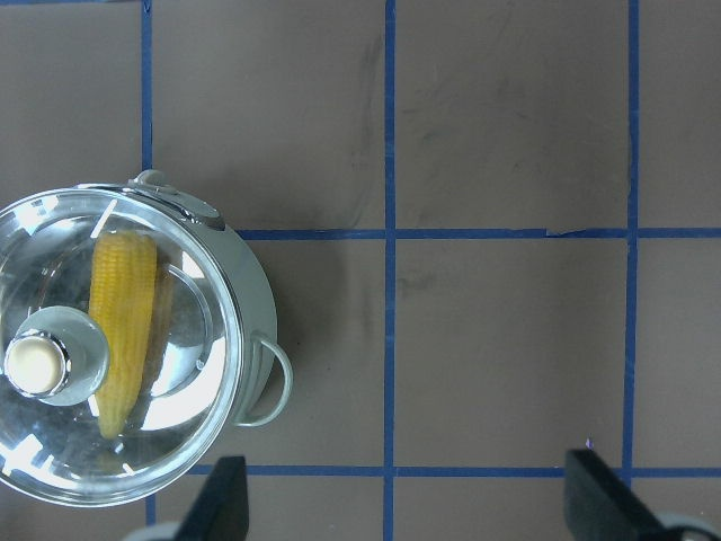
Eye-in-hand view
The distance from the fingertips to the corn at pixel [124, 256] is 0.343 m.
The left-right offset of the lid with respect to the end effector is 0.208 m to the left.
Along the gripper's pointing direction, the lid lies ahead of the fingertips by 0.259 m.
